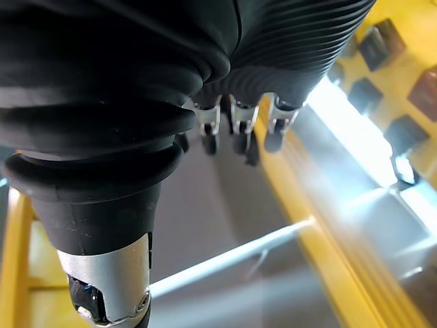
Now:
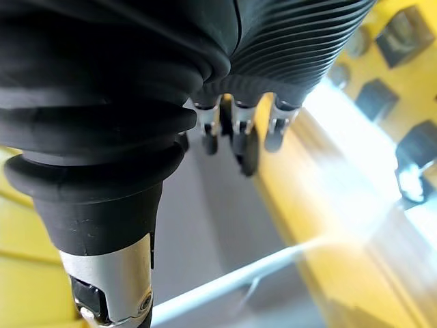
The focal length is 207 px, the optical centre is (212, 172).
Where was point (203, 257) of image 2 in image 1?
[220, 233]
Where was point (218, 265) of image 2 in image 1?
[231, 238]
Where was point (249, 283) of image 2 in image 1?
[260, 253]
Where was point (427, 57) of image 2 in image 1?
[401, 61]
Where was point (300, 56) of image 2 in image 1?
on the gripper
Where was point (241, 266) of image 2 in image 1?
[252, 240]
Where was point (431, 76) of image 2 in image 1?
[405, 77]
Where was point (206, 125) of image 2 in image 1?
on the gripper
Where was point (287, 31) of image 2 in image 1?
on the gripper
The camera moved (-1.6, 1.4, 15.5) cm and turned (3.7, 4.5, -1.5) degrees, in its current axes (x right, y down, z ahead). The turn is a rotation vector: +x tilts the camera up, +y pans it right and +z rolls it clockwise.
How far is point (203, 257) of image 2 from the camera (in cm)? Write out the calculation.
Match in image 1: (220, 233)
Lens distortion: small
Without the rotation = (220, 233) rotated by (-3.7, -4.5, 1.5) degrees = (202, 248)
Disparity in y = 248 - 257 = -9 px, too small to triangulate
Depth: about 98.9 cm
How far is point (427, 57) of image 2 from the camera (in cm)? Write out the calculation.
Match in image 1: (401, 61)
Lens distortion: too large to triangulate
Depth: about 46.6 cm
